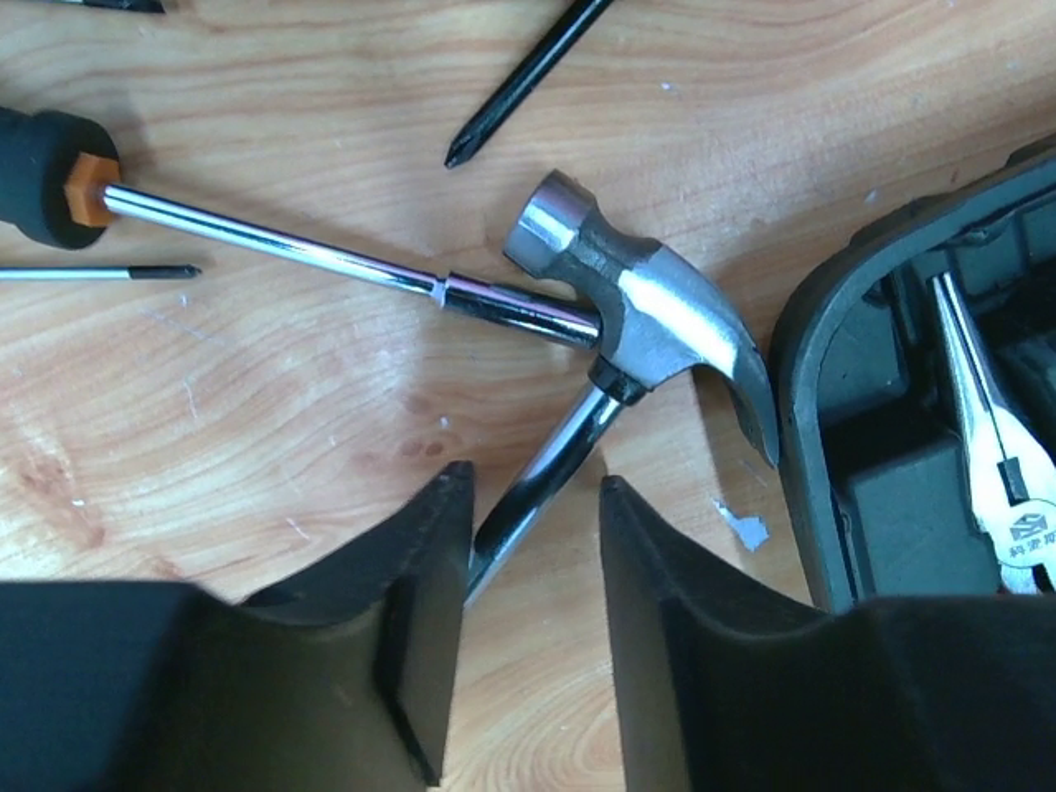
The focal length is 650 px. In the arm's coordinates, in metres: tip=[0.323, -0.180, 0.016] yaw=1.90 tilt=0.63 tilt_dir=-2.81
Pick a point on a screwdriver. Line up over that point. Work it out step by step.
Screwdriver: pixel (63, 190)
Going straight down, the gripper lands at: (535, 481)
Error right in the image ≈ -0.091 m
Error up in the image ≈ 0.062 m
Image right, in the arm's axes = (cos(yaw), sin(yaw)) = (cos(1.90), sin(1.90)) = (-0.323, 0.946)
Image up, in the arm's axes = (-sin(yaw), cos(yaw)) = (-0.946, -0.323)
Move = error right * image right + error up * image up = -0.091 * (-0.323, 0.946) + 0.062 * (-0.946, -0.323) = (-0.029, -0.106) m
Target = tip + move = (0.323, -0.180) + (-0.029, -0.106) = (0.294, -0.286) m
Length of the move = sqrt((-0.029)^2 + (-0.106)^2) = 0.110 m
Lined up before the move (within 0.02 m)? 0.110 >= 0.02, so no
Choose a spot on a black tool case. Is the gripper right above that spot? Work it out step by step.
Black tool case: pixel (875, 479)
Going straight down, the gripper lands at: (535, 481)
Error right in the image ≈ 0.066 m
Error up in the image ≈ 0.010 m
Image right, in the arm's axes = (cos(yaw), sin(yaw)) = (cos(1.90), sin(1.90)) = (-0.323, 0.946)
Image up, in the arm's axes = (-sin(yaw), cos(yaw)) = (-0.946, -0.323)
Move = error right * image right + error up * image up = 0.066 * (-0.323, 0.946) + 0.010 * (-0.946, -0.323) = (-0.031, 0.059) m
Target = tip + move = (0.323, -0.180) + (-0.031, 0.059) = (0.292, -0.121) m
Length of the move = sqrt((-0.031)^2 + 0.059^2) = 0.067 m
Lined up (within 0.02 m)? 0.067 >= 0.02, so no
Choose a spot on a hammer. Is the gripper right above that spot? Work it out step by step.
Hammer: pixel (669, 322)
Going straight down, the gripper lands at: (535, 481)
Error right in the image ≈ 0.025 m
Error up in the image ≈ 0.039 m
Image right, in the arm's axes = (cos(yaw), sin(yaw)) = (cos(1.90), sin(1.90)) = (-0.323, 0.946)
Image up, in the arm's axes = (-sin(yaw), cos(yaw)) = (-0.946, -0.323)
Move = error right * image right + error up * image up = 0.025 * (-0.323, 0.946) + 0.039 * (-0.946, -0.323) = (-0.045, 0.011) m
Target = tip + move = (0.323, -0.180) + (-0.045, 0.011) = (0.278, -0.169) m
Length of the move = sqrt((-0.045)^2 + 0.011^2) = 0.046 m
Lined up (within 0.02 m)? 0.046 >= 0.02, so no
